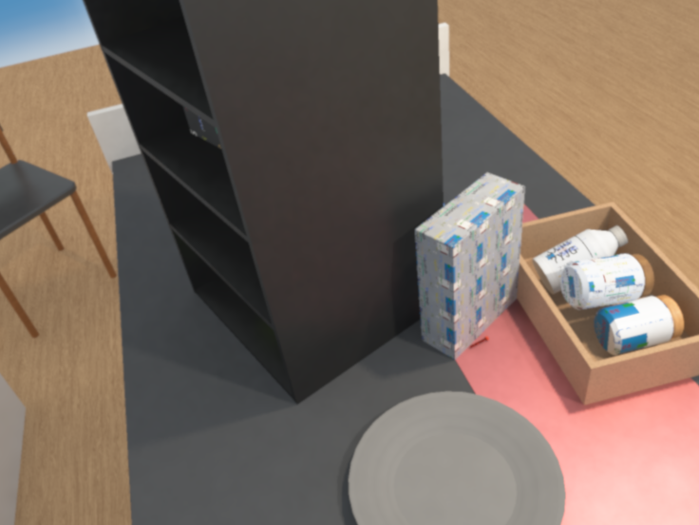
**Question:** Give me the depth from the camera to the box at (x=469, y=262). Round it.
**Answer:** 84 centimeters.

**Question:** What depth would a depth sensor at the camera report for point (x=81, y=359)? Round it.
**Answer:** 229 centimeters.

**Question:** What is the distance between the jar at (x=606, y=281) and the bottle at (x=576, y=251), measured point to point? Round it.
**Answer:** 9 centimeters.

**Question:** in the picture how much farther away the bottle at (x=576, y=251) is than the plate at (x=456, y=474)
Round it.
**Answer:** 15 centimeters.

